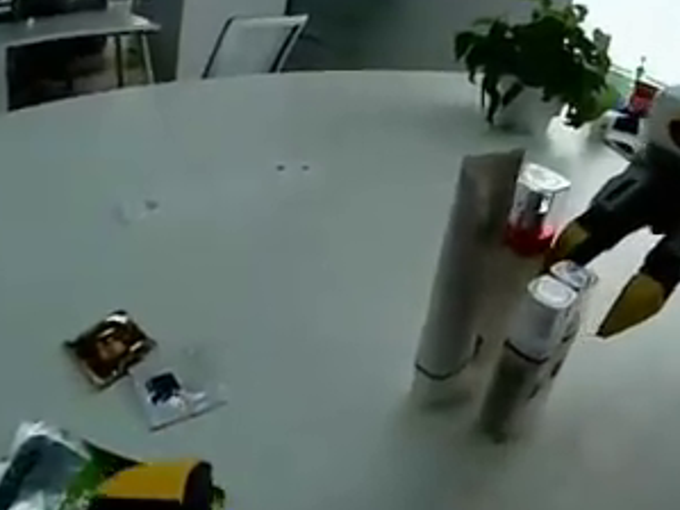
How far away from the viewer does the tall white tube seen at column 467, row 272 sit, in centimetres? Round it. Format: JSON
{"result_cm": 27}
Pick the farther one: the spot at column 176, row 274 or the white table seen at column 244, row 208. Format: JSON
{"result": "white table seen at column 244, row 208"}
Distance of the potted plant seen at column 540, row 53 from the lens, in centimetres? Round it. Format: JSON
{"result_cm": 88}
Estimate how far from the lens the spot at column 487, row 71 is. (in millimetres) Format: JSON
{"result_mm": 976}
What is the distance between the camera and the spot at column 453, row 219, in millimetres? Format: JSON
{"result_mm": 249}
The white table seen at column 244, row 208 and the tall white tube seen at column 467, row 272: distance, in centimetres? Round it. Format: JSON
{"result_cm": 35}
